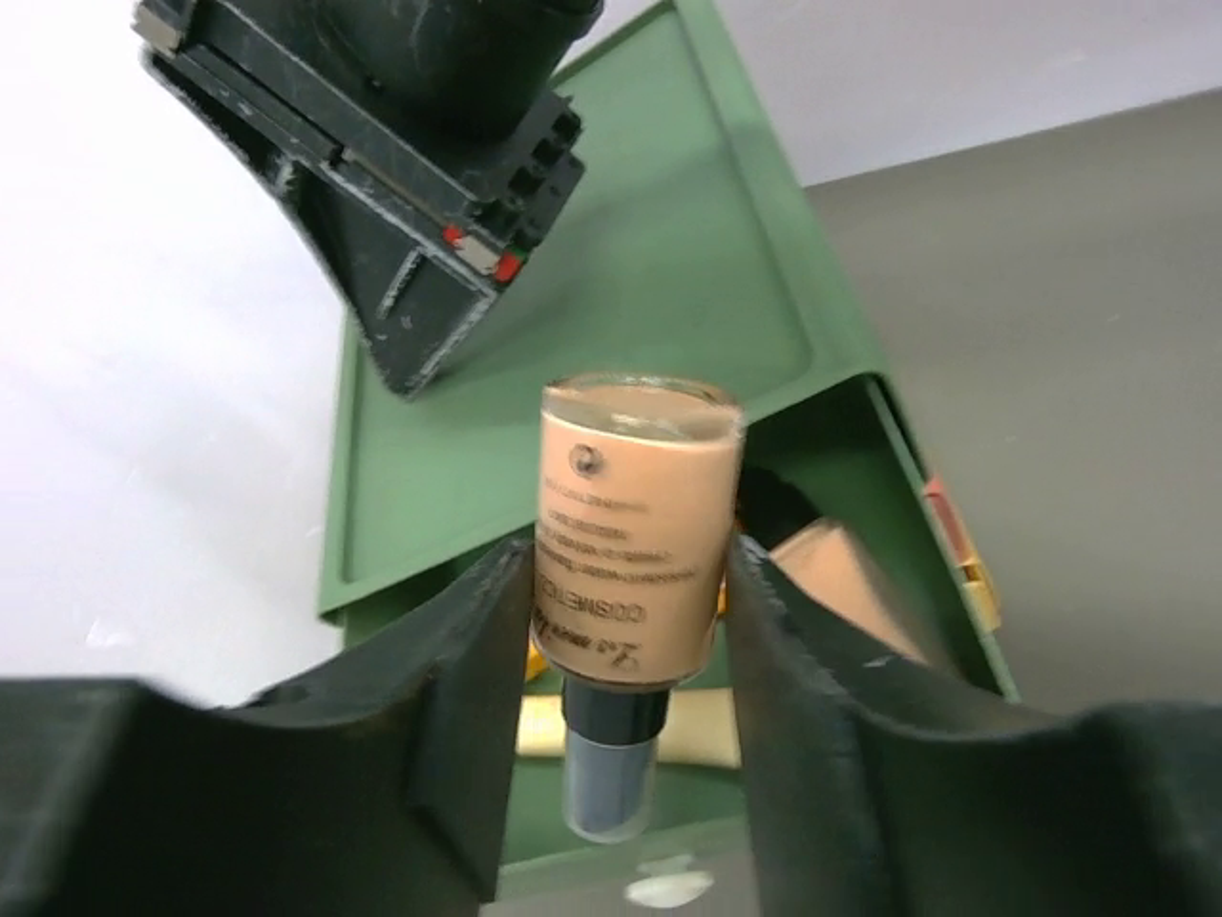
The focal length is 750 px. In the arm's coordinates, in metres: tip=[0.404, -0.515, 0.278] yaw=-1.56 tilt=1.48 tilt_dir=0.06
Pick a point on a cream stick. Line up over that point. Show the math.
Cream stick: at (709, 723)
Spot straight below the gripper: (625, 555)
Offset right in the picture ≈ -0.027 m, ignoring height (the point only appears right of the landing spot because of the viewpoint)
Offset up in the picture ≈ -0.009 m
Picture right, in the arm's axes = (cos(yaw), sin(yaw)) = (cos(-1.56), sin(-1.56)) = (0.011, -1.000)
Picture up, in the arm's axes = (-sin(yaw), cos(yaw)) = (1.000, 0.011)
Move = offset right × picture right + offset up × picture up = -0.027 × (0.011, -1.000) + (-0.009) × (1.000, 0.011) = (-0.009, 0.027) m
New position = tip + move = (0.404, -0.515) + (-0.009, 0.027) = (0.395, -0.488) m
Length of the move = √((-0.009)² + 0.027²) = 0.028 m
Lined up already (within 0.02 m)? 0.028 ≥ 0.02, so no
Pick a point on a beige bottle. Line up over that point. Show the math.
Beige bottle: at (634, 535)
Spot straight below the gripper: (625, 555)
Offset right in the picture ≈ 0.013 m
Offset up in the picture ≈ -0.007 m, ignoring height (the point only appears above the landing spot because of the viewpoint)
Picture right, in the arm's axes = (cos(yaw), sin(yaw)) = (cos(-1.56), sin(-1.56)) = (0.011, -1.000)
Picture up, in the arm's axes = (-sin(yaw), cos(yaw)) = (1.000, 0.011)
Move = offset right × picture right + offset up × picture up = 0.013 × (0.011, -1.000) + (-0.007) × (1.000, 0.011) = (-0.007, -0.013) m
New position = tip + move = (0.404, -0.515) + (-0.007, -0.013) = (0.397, -0.528) m
Length of the move = √((-0.007)² + (-0.013)²) = 0.015 m
Lined up already (within 0.02 m)? 0.015 < 0.02, so yes
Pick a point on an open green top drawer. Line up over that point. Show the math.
Open green top drawer: at (869, 497)
Spot straight below the gripper: (625, 555)
Offset right in the picture ≈ 0.032 m
Offset up in the picture ≈ 0.044 m
Picture right, in the arm's axes = (cos(yaw), sin(yaw)) = (cos(-1.56), sin(-1.56)) = (0.011, -1.000)
Picture up, in the arm's axes = (-sin(yaw), cos(yaw)) = (1.000, 0.011)
Move = offset right × picture right + offset up × picture up = 0.032 × (0.011, -1.000) + 0.044 × (1.000, 0.011) = (0.044, -0.032) m
New position = tip + move = (0.404, -0.515) + (0.044, -0.032) = (0.448, -0.547) m
Length of the move = √(0.044² + (-0.032)²) = 0.054 m
Lined up already (within 0.02 m)? 0.054 ≥ 0.02, so no
